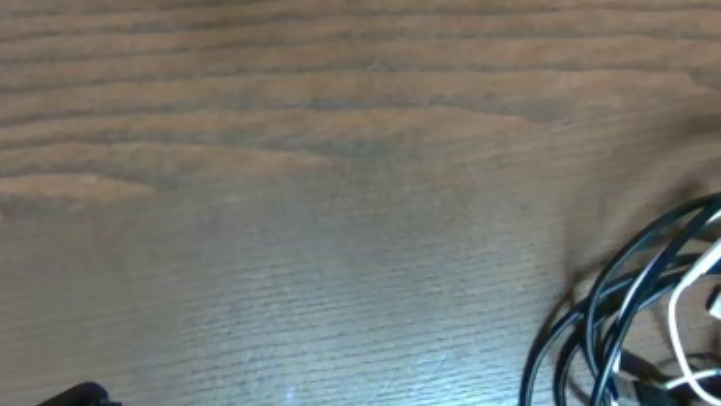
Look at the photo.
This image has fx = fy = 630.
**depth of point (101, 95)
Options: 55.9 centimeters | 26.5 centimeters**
26.5 centimeters

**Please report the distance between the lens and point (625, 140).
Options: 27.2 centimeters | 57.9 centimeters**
27.2 centimeters

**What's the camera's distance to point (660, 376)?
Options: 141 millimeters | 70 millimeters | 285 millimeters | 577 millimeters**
285 millimeters

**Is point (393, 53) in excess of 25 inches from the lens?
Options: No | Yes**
No

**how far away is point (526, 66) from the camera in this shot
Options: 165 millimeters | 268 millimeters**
268 millimeters

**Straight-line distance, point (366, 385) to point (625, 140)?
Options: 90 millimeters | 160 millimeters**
160 millimeters

